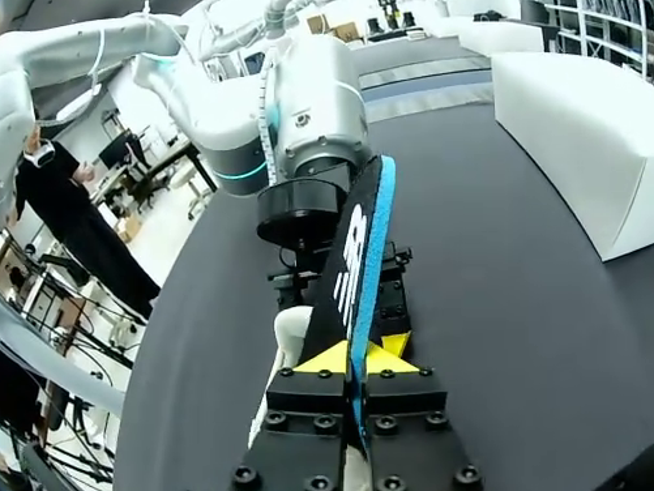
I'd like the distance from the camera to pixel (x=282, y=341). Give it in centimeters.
17.1 cm, roughly.
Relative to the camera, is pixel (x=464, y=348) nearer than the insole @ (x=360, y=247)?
nope
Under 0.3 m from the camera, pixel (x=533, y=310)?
yep
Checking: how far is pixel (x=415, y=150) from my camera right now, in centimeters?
Roughly 44.7 cm from the viewpoint.
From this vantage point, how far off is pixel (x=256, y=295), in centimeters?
Maybe 35.2 cm.
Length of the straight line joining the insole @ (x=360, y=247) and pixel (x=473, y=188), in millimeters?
I'd say 302 mm.
